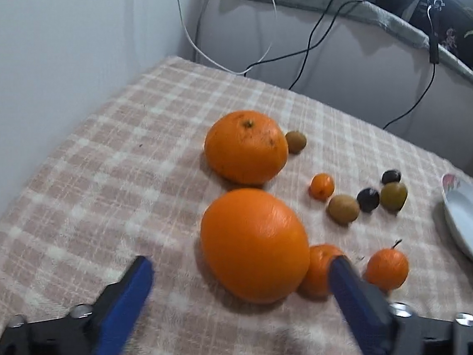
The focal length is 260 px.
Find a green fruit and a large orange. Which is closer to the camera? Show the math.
Green fruit: at (394, 193), depth ~ 24.6 cm
Large orange: at (254, 240), depth ~ 13.3 cm
Comparison: 13.3 < 24.6
Closer to the camera: large orange
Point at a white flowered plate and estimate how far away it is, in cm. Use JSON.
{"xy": [459, 201], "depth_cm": 29.7}
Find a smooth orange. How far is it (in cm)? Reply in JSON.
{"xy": [313, 285], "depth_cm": 16.0}
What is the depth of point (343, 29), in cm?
41.0
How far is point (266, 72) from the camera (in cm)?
52.4
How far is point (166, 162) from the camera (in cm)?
22.8
